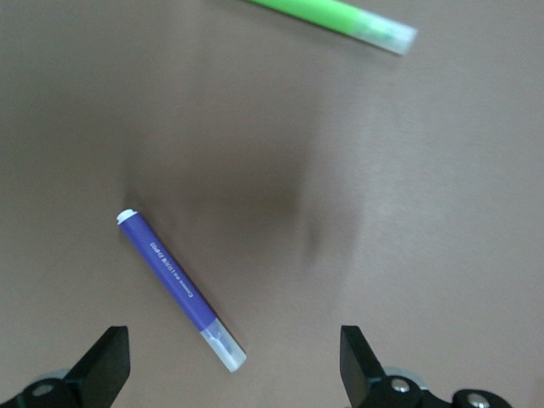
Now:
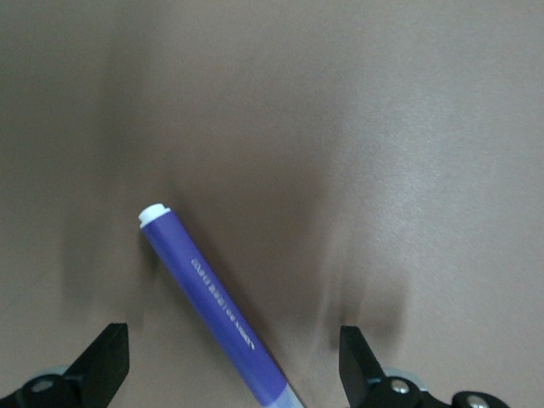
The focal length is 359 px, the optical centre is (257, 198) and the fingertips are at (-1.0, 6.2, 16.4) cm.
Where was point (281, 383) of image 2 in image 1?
[212, 317]
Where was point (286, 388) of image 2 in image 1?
[215, 320]
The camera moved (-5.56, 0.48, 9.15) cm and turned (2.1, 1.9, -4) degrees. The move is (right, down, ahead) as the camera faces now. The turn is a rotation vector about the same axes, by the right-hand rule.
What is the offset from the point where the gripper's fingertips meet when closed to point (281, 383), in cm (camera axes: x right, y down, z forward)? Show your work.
Match in image 1: (212, 317)
Lens distortion: small
Corrected for the turn = (212, 317) rotated by (-2.1, -1.9, 4) degrees = (190, 329)
Disparity in x = 190 - 281 = -91 px
Pixels from centre = 190 - 257 = -67 px
Depth = (focal length * move right - pixels from centre * move ahead) / disparity = (359 * (-5.56) - (-67) * 9.15) / (-91) = (-1996.04 - (-613.05)) / (-91) = -1382.99 / (-91) = 15.2 cm
Right of the camera = (x - centre x) * depth / focal length = (281 - 257) * 15.2 / 359 = 1.0 cm
Down from the camera = (y - centre y) * depth / focal length = (383 - 198) * 15.2 / 359 = 7.8 cm
Offset = (right, down, depth) - fingertips = (1.0, 7.8, 15.2) - (-1.0, 6.2, 16.4) = (2.0, 1.6, -1.2) cm
Between the fingers? maybe
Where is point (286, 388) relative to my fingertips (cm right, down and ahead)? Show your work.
Match in image 1: (215, 320)
Lens distortion: small
Corrected for the turn = (215, 320) rotated by (-2.1, -1.9, 4) degrees = (193, 332)
Disparity in x = 193 - 286 = -93 px
Pixels from centre = 193 - 257 = -64 px
Depth = (focal length * move right - pixels from centre * move ahead) / disparity = (359 * (-5.56) - (-64) * 9.15) / (-93) = (-1996.04 - (-585.6)) / (-93) = -1410.44 / (-93) = 15.2 cm
Right of the camera = (x - centre x) * depth / focal length = (286 - 257) * 15.2 / 359 = 1.2 cm
Down from the camera = (y - centre y) * depth / focal length = (388 - 198) * 15.2 / 359 = 8.0 cm
Offset = (right, down, depth) - fingertips = (1.2, 8.0, 15.2) - (-1.0, 6.2, 16.4) = (2.2, 1.8, -1.2) cm
Between the fingers? no
